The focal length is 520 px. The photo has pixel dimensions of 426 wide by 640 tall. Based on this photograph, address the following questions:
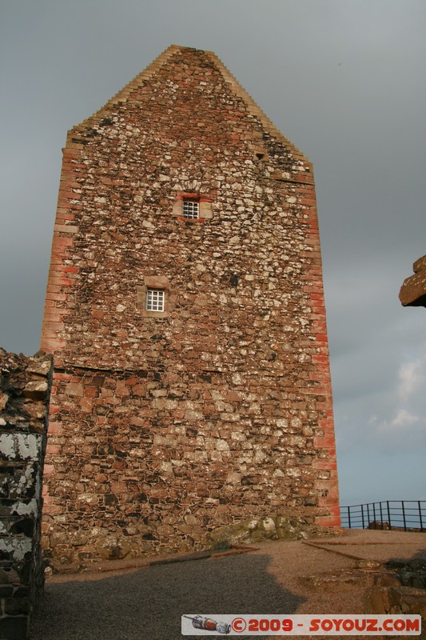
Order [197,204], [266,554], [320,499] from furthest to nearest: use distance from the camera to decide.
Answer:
[197,204] > [320,499] > [266,554]

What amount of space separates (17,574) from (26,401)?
1685 millimetres

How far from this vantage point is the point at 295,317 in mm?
12953

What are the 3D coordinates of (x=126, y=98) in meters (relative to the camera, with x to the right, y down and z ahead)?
(-2.37, -6.07, 14.25)

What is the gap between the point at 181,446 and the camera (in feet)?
37.1

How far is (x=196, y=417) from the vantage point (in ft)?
38.0

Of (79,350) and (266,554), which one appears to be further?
(79,350)

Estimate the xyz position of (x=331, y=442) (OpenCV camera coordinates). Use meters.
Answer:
(2.74, 2.82, 12.02)

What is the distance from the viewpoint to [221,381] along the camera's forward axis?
12.0m

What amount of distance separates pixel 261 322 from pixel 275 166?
475 centimetres

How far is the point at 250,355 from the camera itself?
12.3 m

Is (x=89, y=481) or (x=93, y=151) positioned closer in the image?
(x=89, y=481)

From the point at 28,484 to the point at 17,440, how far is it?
17.7 inches

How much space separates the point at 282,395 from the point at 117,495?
14.1 ft

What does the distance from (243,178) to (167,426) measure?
22.9ft

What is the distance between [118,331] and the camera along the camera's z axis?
11.9m

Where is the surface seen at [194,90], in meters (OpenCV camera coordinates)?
(-0.53, -6.60, 14.91)

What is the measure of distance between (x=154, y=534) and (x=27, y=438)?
6.19 meters

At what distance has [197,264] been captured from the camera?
12.9 m

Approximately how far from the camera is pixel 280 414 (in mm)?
11977

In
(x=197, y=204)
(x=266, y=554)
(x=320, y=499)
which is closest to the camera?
(x=266, y=554)

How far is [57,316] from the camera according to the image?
11758mm
